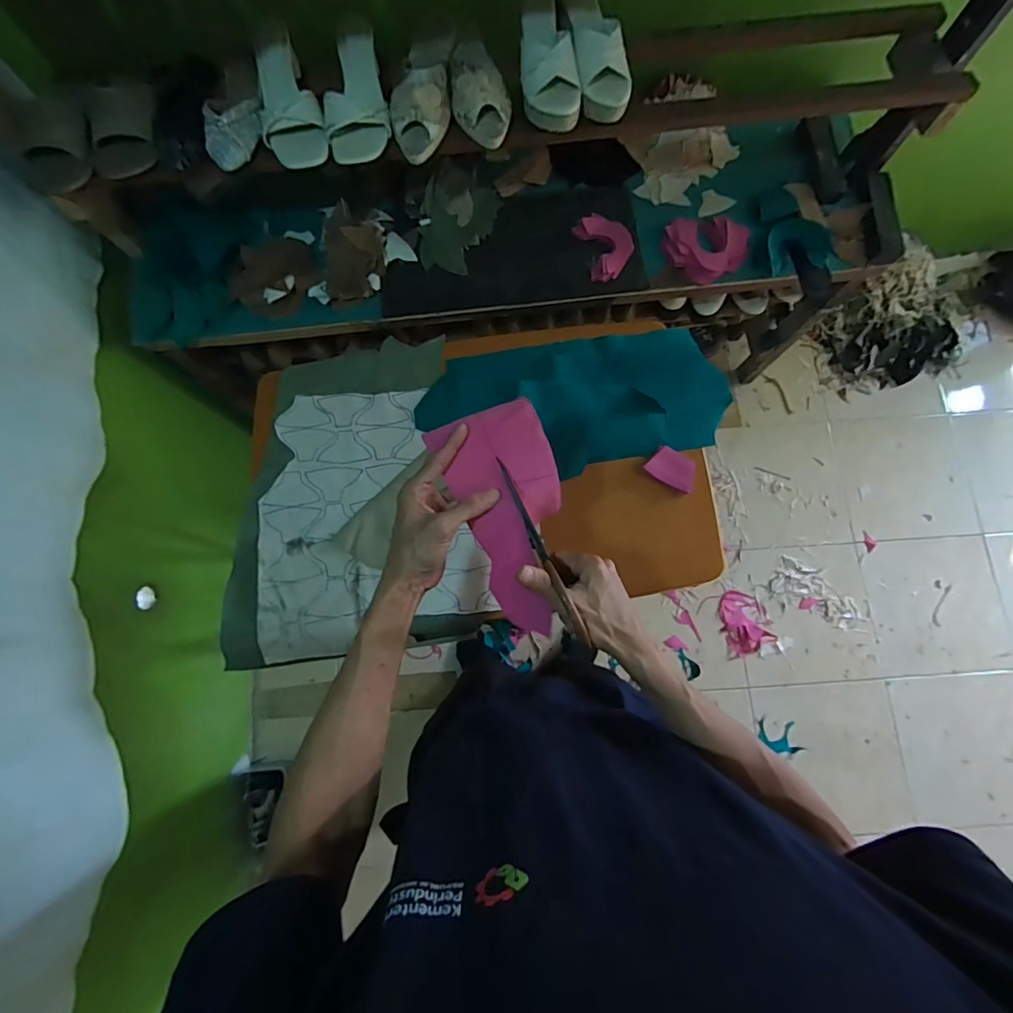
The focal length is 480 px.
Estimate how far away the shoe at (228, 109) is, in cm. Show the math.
Opposite edges: (228, 63), (235, 171)
True size across the view ≈ 16.9 cm
Size in pixels = sqrt((235 - 228)^2 + (171 - 63)^2) = 108 px
Distance from the camera = focal length * true size / size in pixels = 480 * 16.9 / 108 = 75.1 cm
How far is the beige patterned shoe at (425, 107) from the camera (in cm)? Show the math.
Opposite edges: (423, 38), (417, 165)
True size across the view ≈ 19.6 cm
Size in pixels = sqrt((423 - 417)^2 + (165 - 38)^2) = 127 px
Distance from the camera = focal length * true size / size in pixels = 480 * 19.6 / 127 = 74.1 cm
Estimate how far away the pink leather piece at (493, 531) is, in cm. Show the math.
Opposite edges: (453, 421), (549, 634)
True size across the view ≈ 24.8 cm
Size in pixels = sqrt((549 - 453)^2 + (634 - 421)^2) = 234 px
Distance from the camera = focal length * true size / size in pixels = 480 * 24.8 / 234 = 50.9 cm
